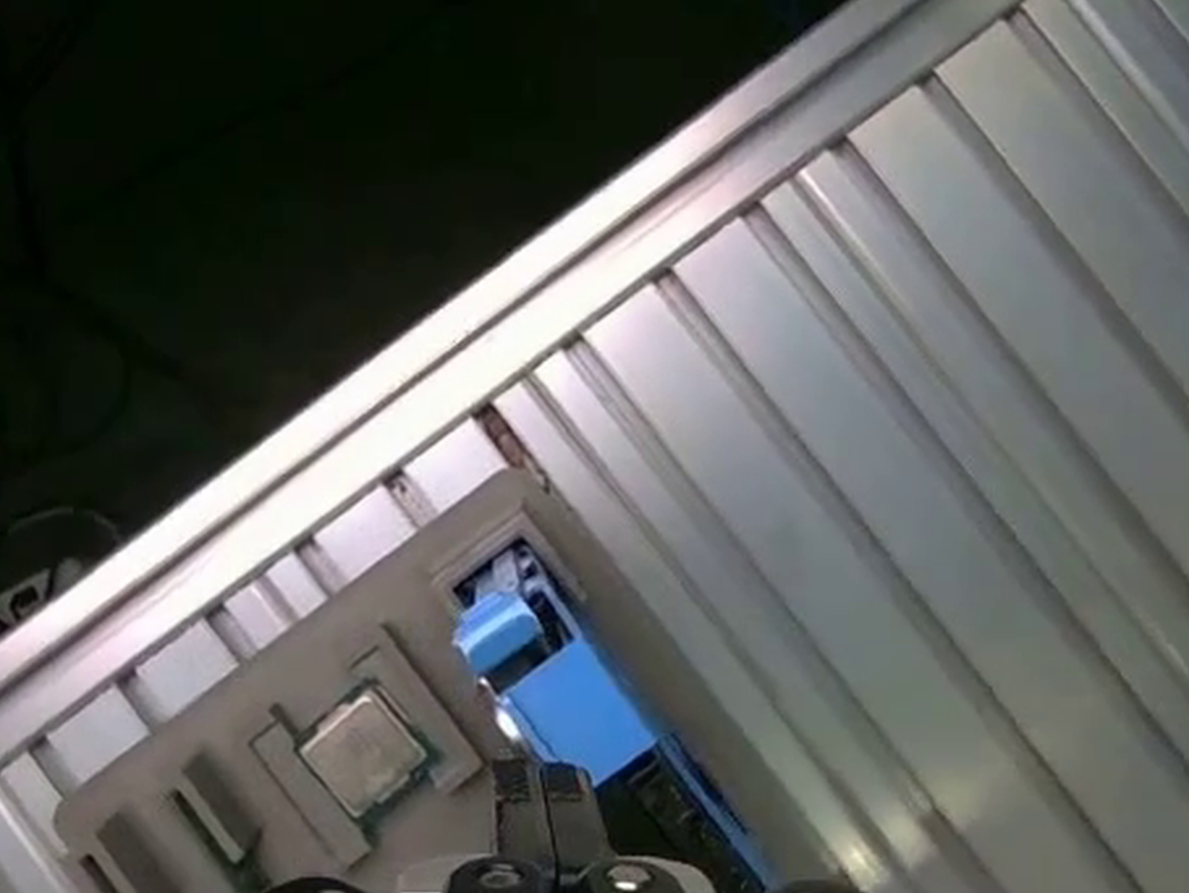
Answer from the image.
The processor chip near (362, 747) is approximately 34 mm in width.
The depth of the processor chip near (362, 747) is 344 mm.
